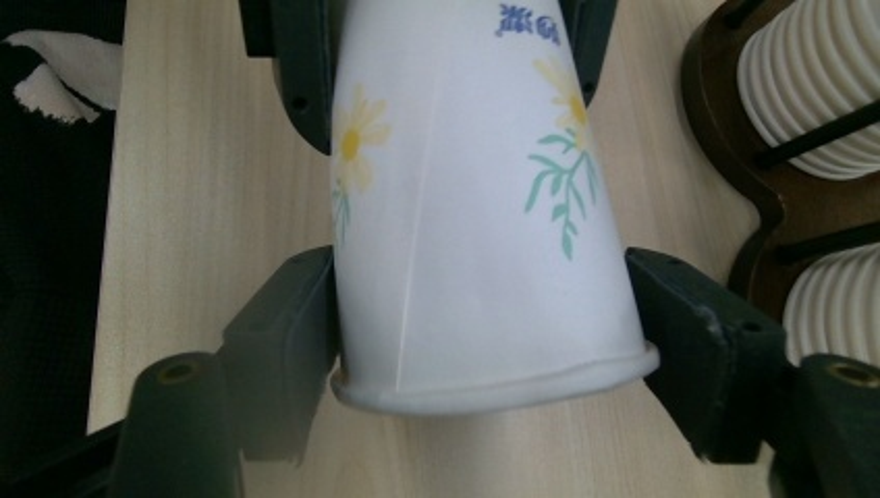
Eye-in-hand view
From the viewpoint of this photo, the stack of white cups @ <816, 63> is 15.2 centimetres away.
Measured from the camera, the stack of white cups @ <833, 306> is 14.3 centimetres away.
